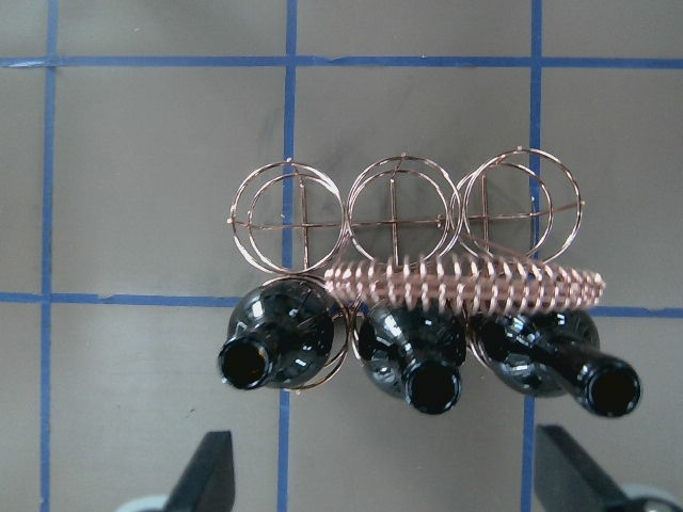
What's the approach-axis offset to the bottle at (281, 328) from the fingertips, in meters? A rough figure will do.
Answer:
0.11 m.
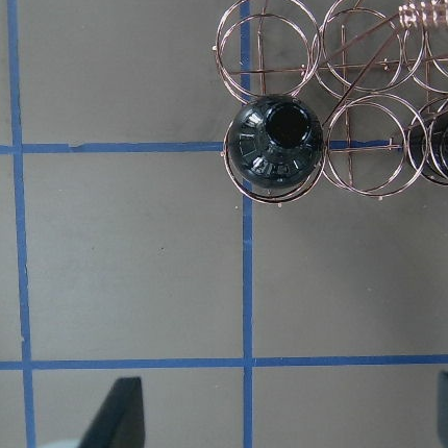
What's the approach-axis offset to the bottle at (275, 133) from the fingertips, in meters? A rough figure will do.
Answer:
0.11 m.
